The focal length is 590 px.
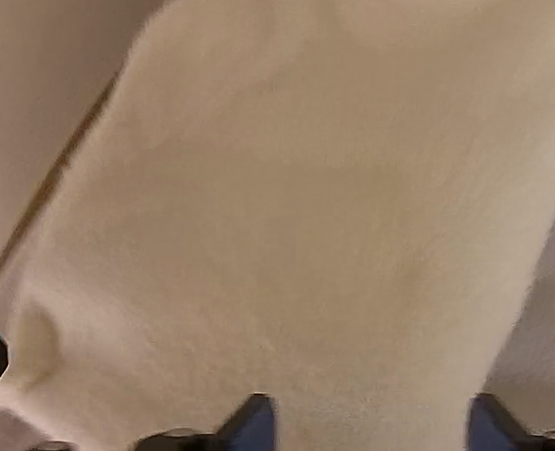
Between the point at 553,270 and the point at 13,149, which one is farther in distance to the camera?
the point at 13,149

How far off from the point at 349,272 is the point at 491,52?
0.12 m

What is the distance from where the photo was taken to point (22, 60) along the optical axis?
1.09 m

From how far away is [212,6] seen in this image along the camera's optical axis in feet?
0.95

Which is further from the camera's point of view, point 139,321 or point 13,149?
point 13,149

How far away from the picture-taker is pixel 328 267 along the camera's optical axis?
21.1 centimetres

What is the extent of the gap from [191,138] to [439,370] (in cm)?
14.1

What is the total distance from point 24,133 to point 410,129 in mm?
1099

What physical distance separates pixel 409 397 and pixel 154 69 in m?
0.19

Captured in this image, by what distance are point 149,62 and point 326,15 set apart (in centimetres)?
8.8

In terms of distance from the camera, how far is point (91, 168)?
269 mm

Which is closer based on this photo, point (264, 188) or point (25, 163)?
point (264, 188)

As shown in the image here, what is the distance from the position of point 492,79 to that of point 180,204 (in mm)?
141

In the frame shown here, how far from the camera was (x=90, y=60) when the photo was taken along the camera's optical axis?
1218 millimetres

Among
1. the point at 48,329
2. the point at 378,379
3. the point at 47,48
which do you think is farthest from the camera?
the point at 47,48

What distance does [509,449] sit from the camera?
9.0cm

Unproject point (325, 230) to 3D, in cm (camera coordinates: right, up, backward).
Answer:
(1.7, -0.2, -21.7)

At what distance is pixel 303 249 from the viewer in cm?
21.6

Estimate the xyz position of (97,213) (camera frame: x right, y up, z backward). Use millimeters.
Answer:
(-80, 6, -255)

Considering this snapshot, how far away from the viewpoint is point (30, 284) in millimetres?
259

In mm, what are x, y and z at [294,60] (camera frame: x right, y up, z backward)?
(6, 74, -262)

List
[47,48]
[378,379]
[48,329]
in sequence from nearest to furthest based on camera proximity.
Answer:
[378,379] < [48,329] < [47,48]

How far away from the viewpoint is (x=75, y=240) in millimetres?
254
